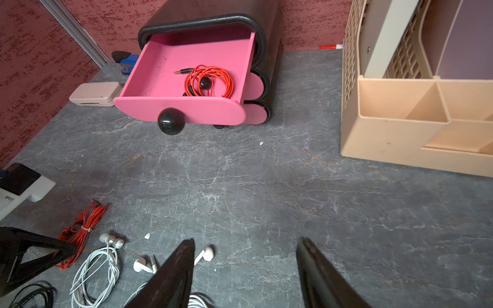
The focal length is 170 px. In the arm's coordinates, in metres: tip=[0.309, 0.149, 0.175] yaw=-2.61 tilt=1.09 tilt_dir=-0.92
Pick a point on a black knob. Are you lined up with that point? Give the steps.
Black knob: at (172, 117)
Where the gripper would land, going straight down: (271, 268)
Offset right in the picture ~ -0.087 m
Offset up in the picture ~ 0.129 m
Picture right, in the arm's axes = (cos(yaw), sin(yaw)) = (cos(-2.61), sin(-2.61)) = (-0.862, -0.507)
Picture up, in the arm's axes = (-sin(yaw), cos(yaw)) = (0.507, -0.862)
Move = offset right * picture right + offset up * picture up = -0.087 * (-0.862, -0.507) + 0.129 * (0.507, -0.862) = (0.140, -0.067) m
Target = tip + move = (0.309, 0.149) + (0.140, -0.067) = (0.449, 0.082) m
Distance to move = sqrt(0.140**2 + (-0.067)**2) = 0.155 m
Lined up (within 0.02 m)? 0.155 >= 0.02, so no
